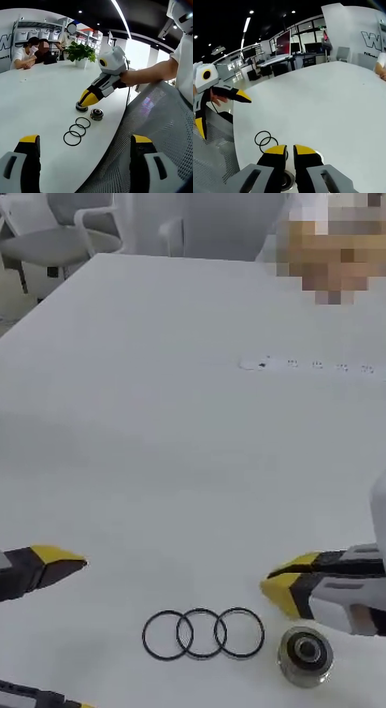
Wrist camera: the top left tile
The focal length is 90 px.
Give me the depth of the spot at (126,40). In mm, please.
4564 millimetres.

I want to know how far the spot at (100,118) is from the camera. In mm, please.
256 millimetres.

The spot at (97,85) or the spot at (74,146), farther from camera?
The spot at (97,85).

